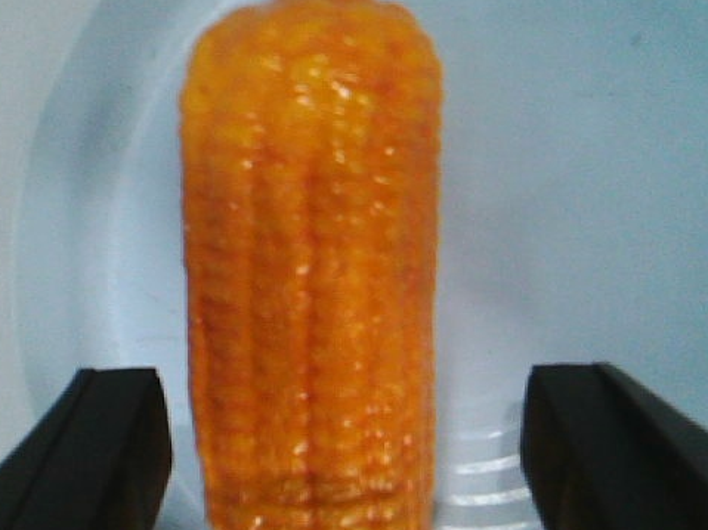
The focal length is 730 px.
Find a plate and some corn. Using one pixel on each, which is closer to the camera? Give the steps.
Plate: at (623, 161), depth ≈ 13.6 cm
Corn: at (311, 96), depth ≈ 10.8 cm
Comparison: 10.8 < 13.6
Closer: corn
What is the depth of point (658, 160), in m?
0.134
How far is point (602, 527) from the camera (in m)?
0.082
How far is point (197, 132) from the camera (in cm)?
11.5
